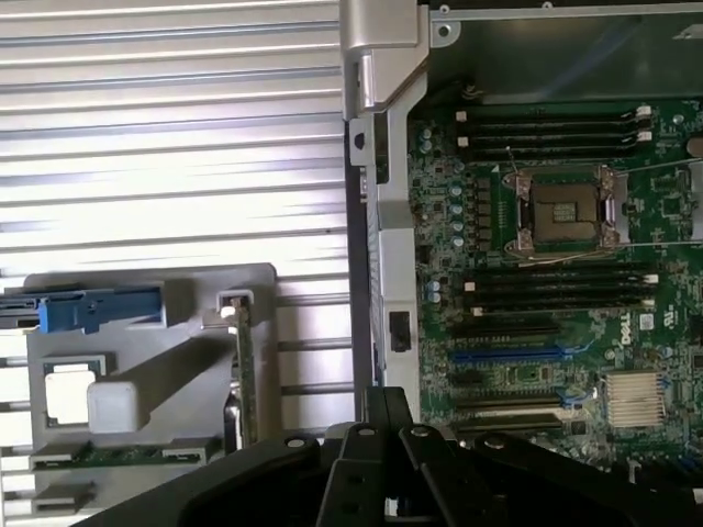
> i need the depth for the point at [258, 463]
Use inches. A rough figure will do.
4 in
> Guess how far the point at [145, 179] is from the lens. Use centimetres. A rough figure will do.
38 cm
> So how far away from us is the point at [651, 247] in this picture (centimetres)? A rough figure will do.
35 cm
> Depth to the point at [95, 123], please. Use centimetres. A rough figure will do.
38 cm
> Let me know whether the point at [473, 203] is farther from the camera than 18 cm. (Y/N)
Y
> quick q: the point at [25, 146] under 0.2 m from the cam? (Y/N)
N
